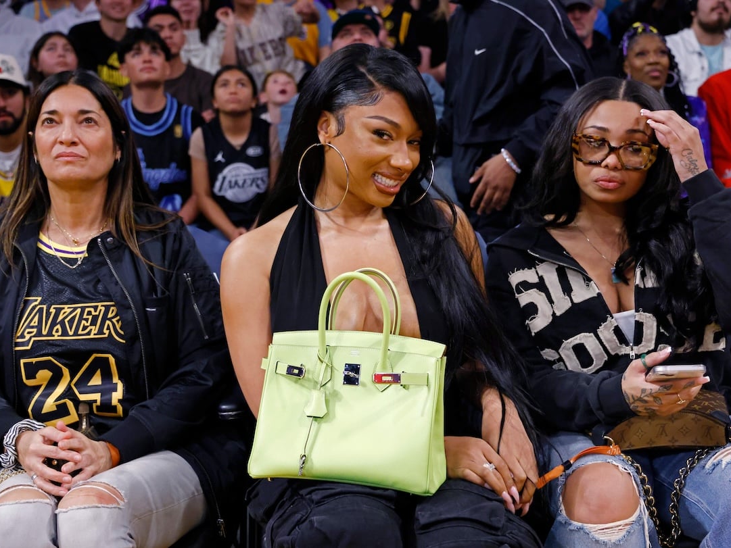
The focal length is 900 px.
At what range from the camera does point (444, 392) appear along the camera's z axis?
239 centimetres

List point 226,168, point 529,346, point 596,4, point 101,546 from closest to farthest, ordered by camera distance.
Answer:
point 101,546
point 529,346
point 226,168
point 596,4

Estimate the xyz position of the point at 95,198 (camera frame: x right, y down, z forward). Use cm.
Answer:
(-81, -23, 272)

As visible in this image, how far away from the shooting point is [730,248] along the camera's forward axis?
2305mm

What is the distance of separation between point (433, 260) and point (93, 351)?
0.98 metres

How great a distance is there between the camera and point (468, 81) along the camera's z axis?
355 centimetres

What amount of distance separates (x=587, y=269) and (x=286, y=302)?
2.85ft

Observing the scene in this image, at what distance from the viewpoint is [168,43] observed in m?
4.97

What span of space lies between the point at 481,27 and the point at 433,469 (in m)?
2.15

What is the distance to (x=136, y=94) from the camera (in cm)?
455

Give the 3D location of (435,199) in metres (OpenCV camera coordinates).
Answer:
(0.20, -0.21, 2.56)

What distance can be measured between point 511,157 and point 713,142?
1.39 metres

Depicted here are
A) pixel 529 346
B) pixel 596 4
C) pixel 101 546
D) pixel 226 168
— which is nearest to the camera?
pixel 101 546

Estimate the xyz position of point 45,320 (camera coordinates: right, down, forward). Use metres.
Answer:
(-0.90, 0.13, 2.55)

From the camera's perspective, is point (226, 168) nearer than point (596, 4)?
Yes

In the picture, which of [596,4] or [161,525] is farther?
[596,4]

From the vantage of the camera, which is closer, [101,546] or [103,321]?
[101,546]

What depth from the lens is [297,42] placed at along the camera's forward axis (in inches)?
202

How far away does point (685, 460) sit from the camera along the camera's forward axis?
230 cm

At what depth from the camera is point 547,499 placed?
2250 mm

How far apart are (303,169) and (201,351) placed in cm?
60

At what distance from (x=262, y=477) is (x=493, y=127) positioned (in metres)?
1.97

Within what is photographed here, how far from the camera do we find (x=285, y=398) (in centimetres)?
200
